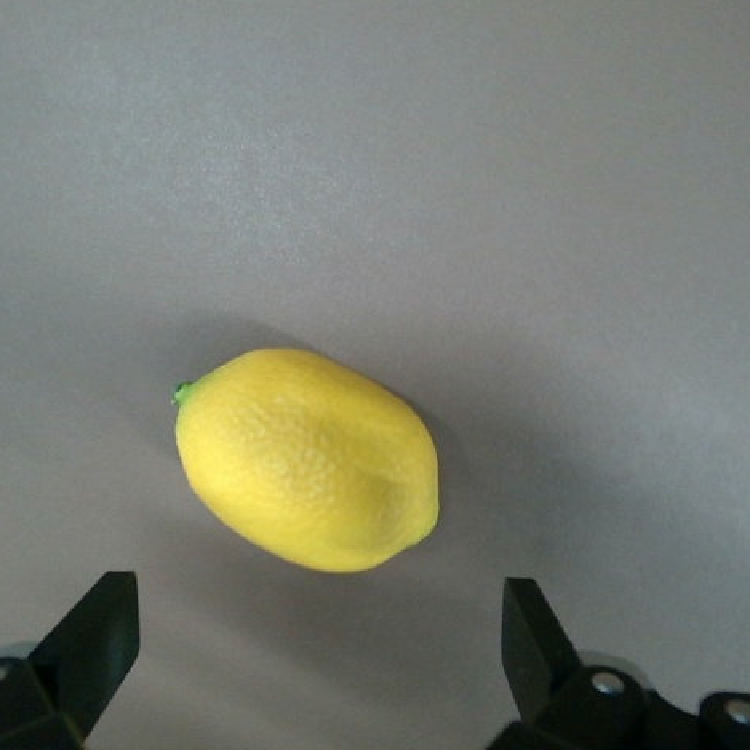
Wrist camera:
The forward distance from the fingertips along the tool axis to the lemon @ (306,459) is 1.7 cm.
The left/right gap between the gripper fingers and the lemon @ (306,459) measures 0.5 cm left.
To be aimed dead at the lemon @ (306,459), I should move in my camera view up.
